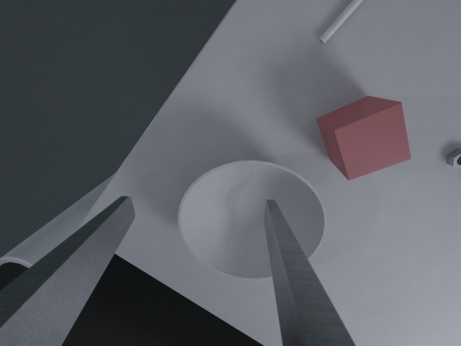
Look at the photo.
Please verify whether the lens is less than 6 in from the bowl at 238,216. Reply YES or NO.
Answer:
NO
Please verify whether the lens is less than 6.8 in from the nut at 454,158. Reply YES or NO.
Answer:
NO
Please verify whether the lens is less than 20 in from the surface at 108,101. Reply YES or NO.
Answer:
NO
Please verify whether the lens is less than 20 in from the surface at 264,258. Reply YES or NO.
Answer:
YES
